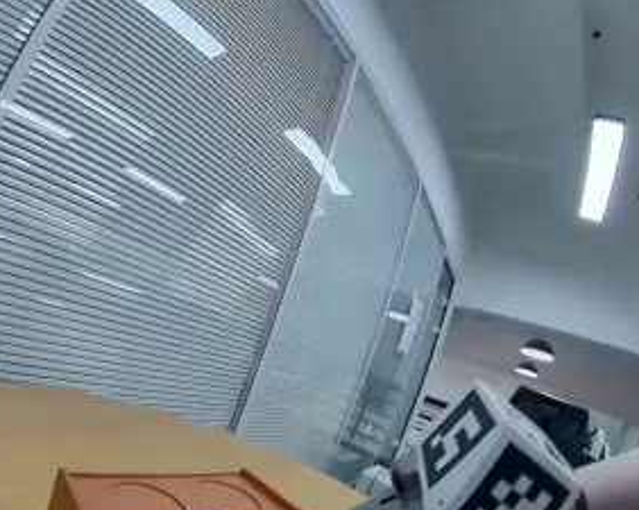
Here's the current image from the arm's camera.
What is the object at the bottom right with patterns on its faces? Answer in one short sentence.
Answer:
It is a white cube with black square marker patterns on its faces.
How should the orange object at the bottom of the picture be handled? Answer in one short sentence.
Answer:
Hold it gently by its outer sides so that its raised edges aren't bent.
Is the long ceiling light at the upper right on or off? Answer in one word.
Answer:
On
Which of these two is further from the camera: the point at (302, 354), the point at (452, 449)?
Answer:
The point at (302, 354).
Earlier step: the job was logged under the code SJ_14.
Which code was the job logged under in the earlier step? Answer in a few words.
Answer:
Code SJ_14
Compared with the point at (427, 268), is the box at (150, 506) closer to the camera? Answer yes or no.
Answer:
Yes.
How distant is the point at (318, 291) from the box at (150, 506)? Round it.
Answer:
5 ft.
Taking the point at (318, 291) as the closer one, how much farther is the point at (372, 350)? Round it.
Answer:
2 ft.
